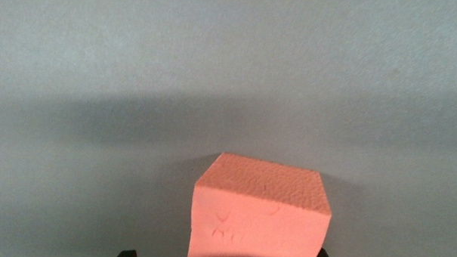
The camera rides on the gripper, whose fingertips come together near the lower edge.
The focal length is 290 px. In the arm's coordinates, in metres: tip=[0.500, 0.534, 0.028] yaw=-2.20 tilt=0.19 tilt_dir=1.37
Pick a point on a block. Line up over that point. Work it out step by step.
Block: at (260, 223)
Spot straight below the gripper: (224, 254)
Gap right in the picture ≈ 0.023 m
Gap up in the picture ≈ 0.031 m
Picture right, in the arm's axes = (cos(yaw), sin(yaw)) = (cos(-2.20), sin(-2.20)) = (-0.589, -0.808)
Picture up, in the arm's axes = (-sin(yaw), cos(yaw)) = (0.808, -0.589)
Move = gap right × picture right + gap up × picture up = 0.023 × (-0.589, -0.808) + 0.031 × (0.808, -0.589) = (0.012, -0.037) m
Target = tip + move = (0.500, 0.534) + (0.012, -0.037) = (0.512, 0.497) m
Length of the move = √(0.012² + (-0.037)²) = 0.039 m
Already lined up (within 0.02 m)? 0.039 ≥ 0.02, so no
